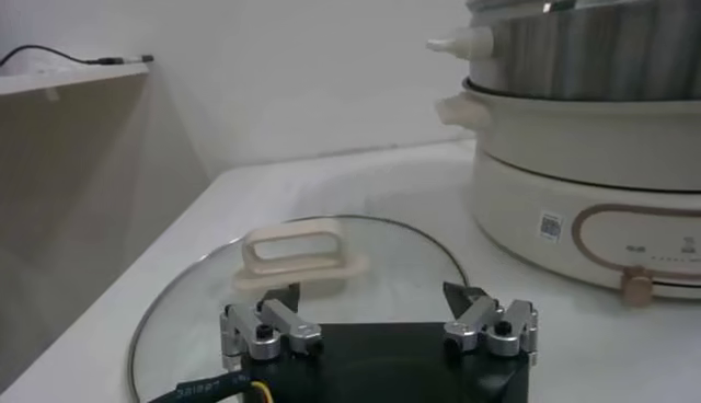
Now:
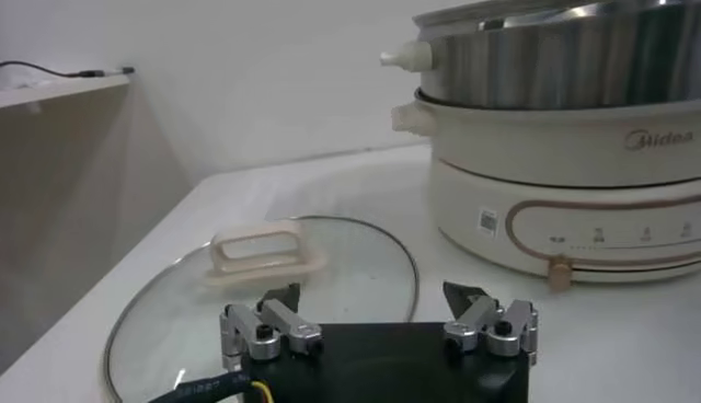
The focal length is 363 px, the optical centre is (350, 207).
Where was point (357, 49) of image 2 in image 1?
[386, 41]
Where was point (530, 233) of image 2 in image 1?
[602, 241]
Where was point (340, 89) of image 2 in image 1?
[366, 82]
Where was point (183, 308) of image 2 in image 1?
[210, 311]
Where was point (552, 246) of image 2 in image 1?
[629, 257]
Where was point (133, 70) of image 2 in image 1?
[152, 59]
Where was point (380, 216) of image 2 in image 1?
[415, 216]
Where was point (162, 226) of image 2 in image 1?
[182, 221]
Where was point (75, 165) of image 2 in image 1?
[90, 156]
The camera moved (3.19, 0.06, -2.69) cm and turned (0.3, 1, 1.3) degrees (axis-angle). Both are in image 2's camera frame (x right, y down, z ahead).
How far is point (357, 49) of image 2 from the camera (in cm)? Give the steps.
Same point in image 1: (386, 41)
Lens distortion: small
Corrected for the turn = (386, 41) rotated by (-0.3, -1, -1.3) degrees = (376, 43)
Shift in x = 376 - 357 = 19 px
Pixels from centre = 376 - 350 = 26 px
Depth = (focal length * move right - pixels from centre * move ahead) / shift = (363 * 3.19 - 26 * (-2.69)) / 19 = (1157.97 - (-69.94)) / 19 = 1227.91 / 19 = 64.6 cm
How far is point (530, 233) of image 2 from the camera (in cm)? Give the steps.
Same point in image 1: (602, 241)
Lens distortion: small
Corrected for the turn = (602, 241) rotated by (-0.3, -1, -1.3) degrees = (594, 237)
Shift in x = 594 - 530 = 64 px
Pixels from centre = 594 - 350 = 244 px
Depth = (focal length * move right - pixels from centre * move ahead) / shift = (363 * 3.19 - 244 * (-2.69)) / 64 = (1157.97 - (-656.36)) / 64 = 1814.33 / 64 = 28.3 cm
